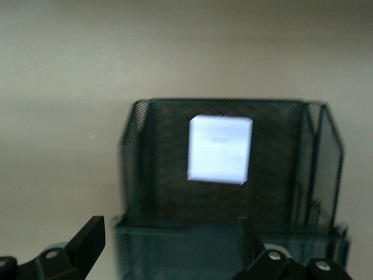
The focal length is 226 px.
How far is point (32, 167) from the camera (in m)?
0.412
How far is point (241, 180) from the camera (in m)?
0.296
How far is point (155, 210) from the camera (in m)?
0.400
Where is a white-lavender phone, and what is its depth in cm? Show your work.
Location: (220, 149)
Endpoints: (217, 182), (221, 116)
Span in pixels = sqrt((221 - 217)**2 + (182 - 116)**2) = 66 px
True span ~ 8.7 cm
Depth = focal length * true span / span in pixels = 226 * 8.7 / 66 = 29.8 cm
